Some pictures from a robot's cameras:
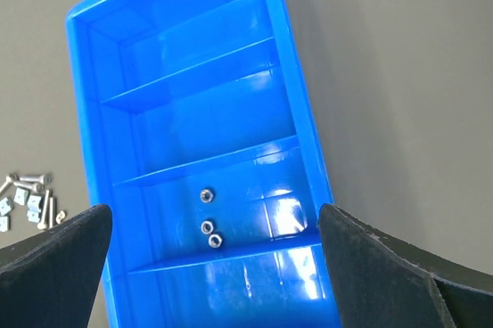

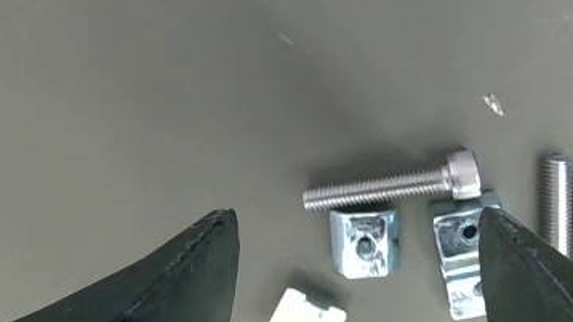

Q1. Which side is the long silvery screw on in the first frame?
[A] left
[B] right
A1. A

